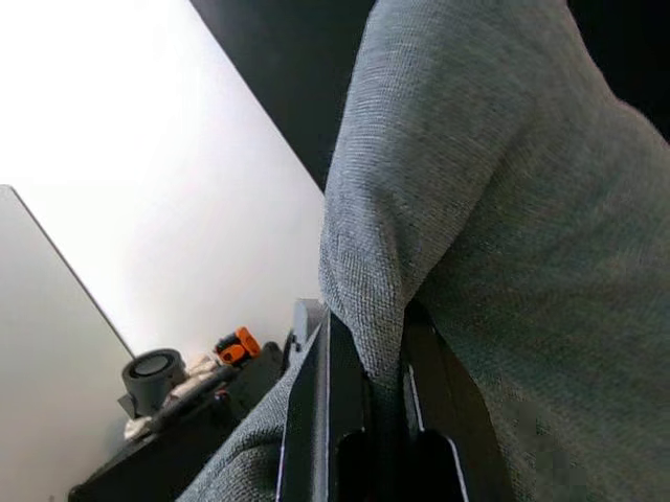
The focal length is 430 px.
From the camera, how far is the spot at [478, 280]? (Unit: cm)
=> 10.0
How far is the spot at [357, 157] from where the picture was taken? (Unit: cm)
=> 8.2
Say whether the spot at [522, 267] is located less than 4 cm from the camera that shot this. True or false?
=> false
Estimate how far from the lens the spot at [499, 120] is. (Unit: cm)
=> 8.5
Distance, the spot at [583, 445] to the spot at [357, 157]? (Unit: cm)
=> 8.0
